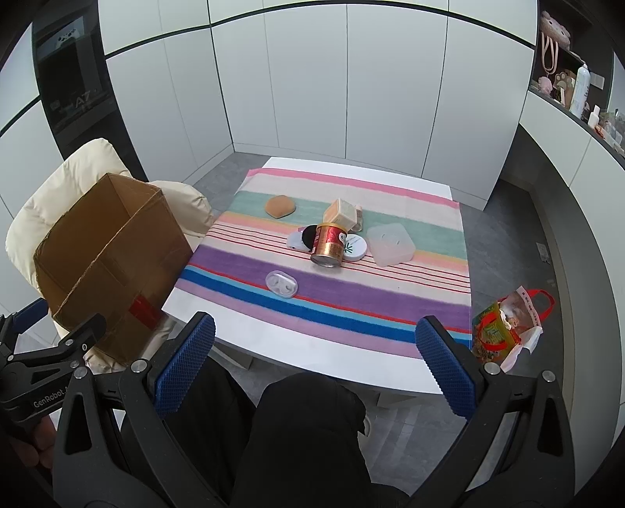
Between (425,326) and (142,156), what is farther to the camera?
(142,156)

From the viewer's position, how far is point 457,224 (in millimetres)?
493

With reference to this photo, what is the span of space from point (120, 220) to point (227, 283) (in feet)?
1.28

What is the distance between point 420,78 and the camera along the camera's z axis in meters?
0.85

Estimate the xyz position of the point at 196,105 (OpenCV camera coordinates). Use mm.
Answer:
(-739, -892, 1204)

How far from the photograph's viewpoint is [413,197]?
22.02 inches

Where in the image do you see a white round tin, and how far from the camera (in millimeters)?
[354, 247], 443 millimeters

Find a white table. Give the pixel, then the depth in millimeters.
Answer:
[312, 351], 337 millimeters

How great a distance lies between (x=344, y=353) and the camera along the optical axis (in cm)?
33.2

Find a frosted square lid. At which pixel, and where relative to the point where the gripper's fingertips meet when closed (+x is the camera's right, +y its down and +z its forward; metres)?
(389,244), offset (0.141, -0.040, 0.303)

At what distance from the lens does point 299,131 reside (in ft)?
4.50

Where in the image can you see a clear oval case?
[281, 285]

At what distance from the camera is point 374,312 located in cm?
37.3

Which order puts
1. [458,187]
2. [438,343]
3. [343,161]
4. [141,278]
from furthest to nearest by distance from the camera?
1. [343,161]
2. [458,187]
3. [141,278]
4. [438,343]

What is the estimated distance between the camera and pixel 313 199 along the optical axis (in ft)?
1.84

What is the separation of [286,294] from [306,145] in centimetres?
126.4

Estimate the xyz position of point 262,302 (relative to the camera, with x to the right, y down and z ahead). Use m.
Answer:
(-0.086, 0.095, 0.394)

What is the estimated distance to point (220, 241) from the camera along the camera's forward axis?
486mm

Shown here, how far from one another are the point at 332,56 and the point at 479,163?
94.2cm

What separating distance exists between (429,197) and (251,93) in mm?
1309

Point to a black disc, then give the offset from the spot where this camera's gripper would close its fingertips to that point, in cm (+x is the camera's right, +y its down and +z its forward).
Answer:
(308, 235), offset (-1.0, -5.6, 31.7)

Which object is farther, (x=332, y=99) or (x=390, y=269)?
(x=332, y=99)

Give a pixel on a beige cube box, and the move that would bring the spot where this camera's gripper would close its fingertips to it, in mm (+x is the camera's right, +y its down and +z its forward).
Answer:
(338, 212), offset (46, -98, 307)
